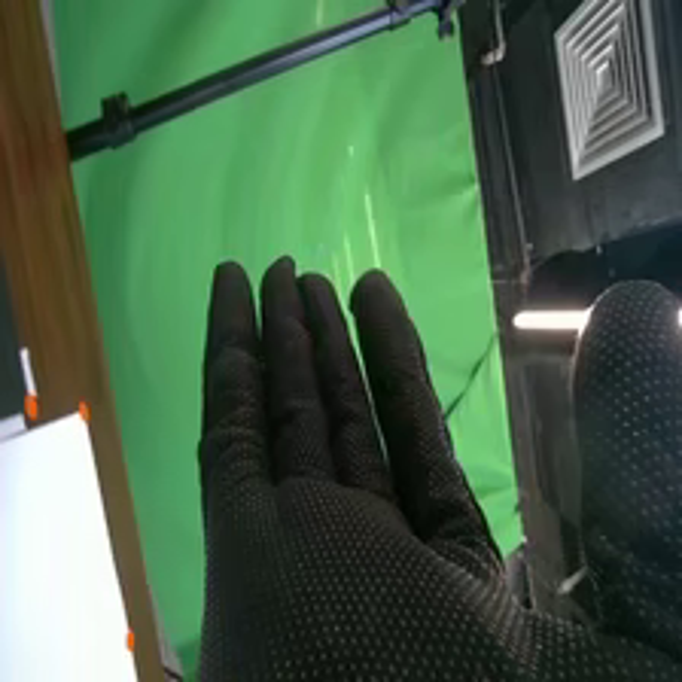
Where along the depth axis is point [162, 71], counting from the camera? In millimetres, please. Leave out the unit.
1201
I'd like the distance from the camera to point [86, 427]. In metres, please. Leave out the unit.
0.382
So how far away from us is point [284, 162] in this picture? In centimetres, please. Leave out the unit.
132.7
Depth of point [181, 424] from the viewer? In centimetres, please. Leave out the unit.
131.3
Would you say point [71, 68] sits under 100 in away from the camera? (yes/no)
yes
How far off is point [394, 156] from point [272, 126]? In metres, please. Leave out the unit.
0.488
